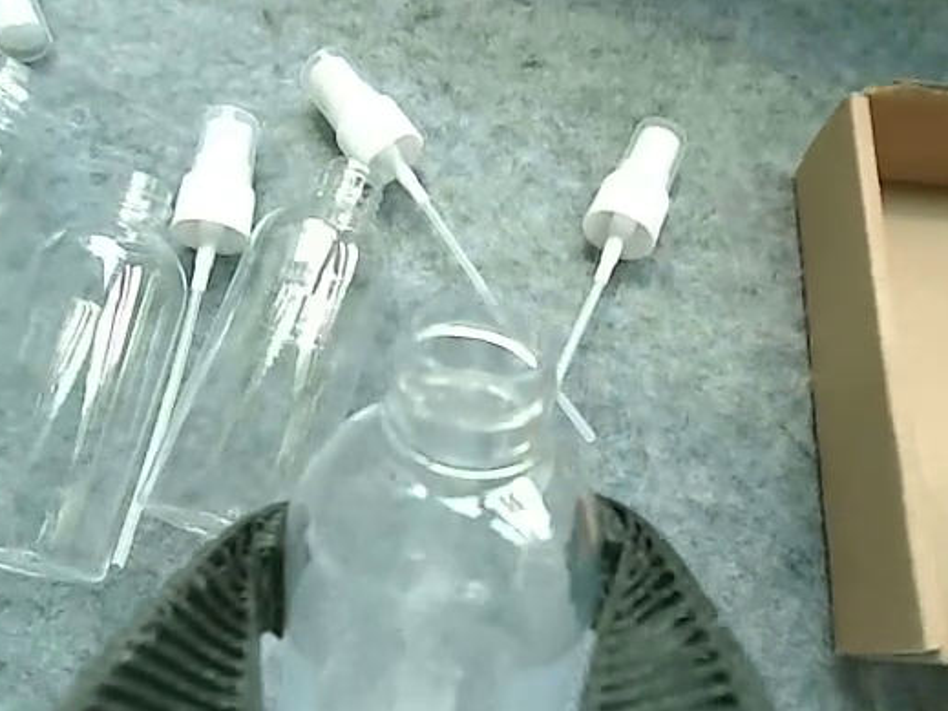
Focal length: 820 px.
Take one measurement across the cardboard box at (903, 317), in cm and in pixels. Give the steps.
True size ≈ 15.7 cm
Edge pixels: (903, 84), (903, 658)
Size in the image = 658 − 84 = 574 px
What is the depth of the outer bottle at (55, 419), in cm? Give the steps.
True size ≈ 9.7 cm
Edge pixels: (12, 568), (113, 221)
Size in the image = √((113 − 12)² + (568 − 221)²) = 361 px
Distance from the camera = focal length × true size ÷ size in the image = 820 × 9.7 ÷ 361 = 22.0 cm
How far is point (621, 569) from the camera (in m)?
0.113
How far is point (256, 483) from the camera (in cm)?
23.0
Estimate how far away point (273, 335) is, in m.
0.243
